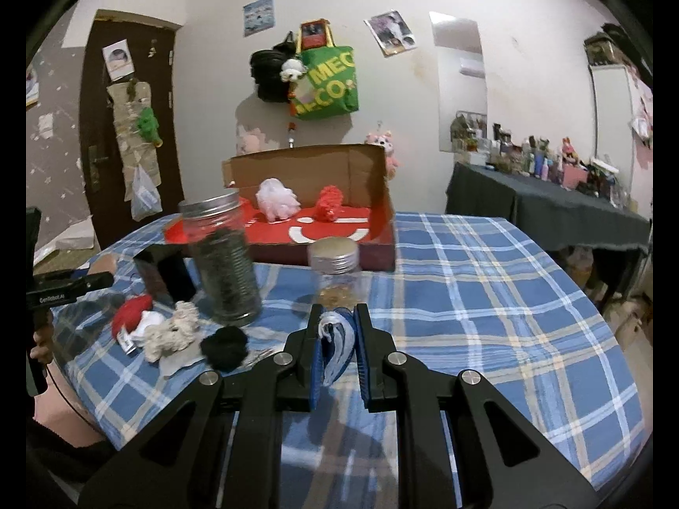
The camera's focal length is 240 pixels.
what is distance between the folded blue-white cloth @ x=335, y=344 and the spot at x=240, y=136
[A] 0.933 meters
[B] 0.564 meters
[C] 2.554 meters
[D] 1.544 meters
[D]
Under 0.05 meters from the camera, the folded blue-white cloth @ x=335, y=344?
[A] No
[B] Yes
[A]
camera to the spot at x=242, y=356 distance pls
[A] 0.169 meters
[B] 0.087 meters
[A]
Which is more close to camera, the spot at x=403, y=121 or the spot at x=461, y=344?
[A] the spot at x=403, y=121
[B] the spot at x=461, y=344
[B]
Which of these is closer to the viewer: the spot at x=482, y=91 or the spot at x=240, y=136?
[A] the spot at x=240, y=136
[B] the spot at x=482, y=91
[B]
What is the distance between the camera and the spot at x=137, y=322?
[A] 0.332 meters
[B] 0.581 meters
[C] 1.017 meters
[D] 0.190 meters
[D]
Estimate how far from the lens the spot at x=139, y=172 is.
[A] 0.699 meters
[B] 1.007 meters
[B]
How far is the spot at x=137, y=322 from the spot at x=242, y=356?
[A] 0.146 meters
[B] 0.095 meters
[A]
